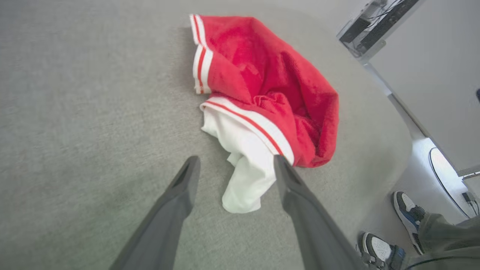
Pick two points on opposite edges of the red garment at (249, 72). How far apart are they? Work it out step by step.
Actual size ≈ 20.3 cm
Opposite edges: (192, 29), (336, 137)
Size in pixels = √((336 - 192)² + (137 - 29)²) = 180 px
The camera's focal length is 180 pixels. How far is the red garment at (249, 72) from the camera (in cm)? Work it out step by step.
Distance from the camera = focal length · actual size / size in pixels = 180 · 20.3 / 180 = 20.3 cm
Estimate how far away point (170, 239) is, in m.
0.063
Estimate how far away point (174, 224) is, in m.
0.068
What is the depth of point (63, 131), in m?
0.140
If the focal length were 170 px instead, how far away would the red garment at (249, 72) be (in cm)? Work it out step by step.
Distance from the camera = focal length · actual size / size in pixels = 170 · 20.3 / 180 = 19.2 cm
